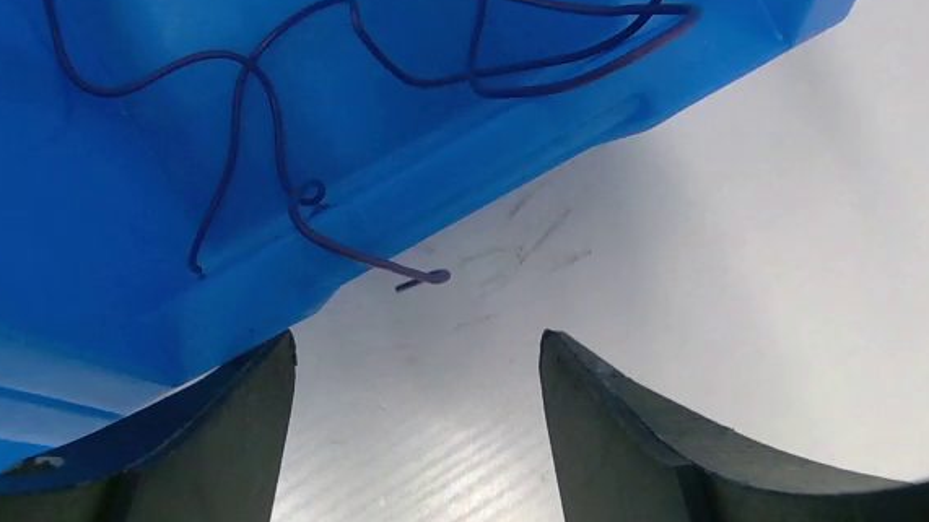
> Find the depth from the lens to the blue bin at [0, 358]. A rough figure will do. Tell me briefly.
The depth is 9 cm.
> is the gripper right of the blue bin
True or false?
True
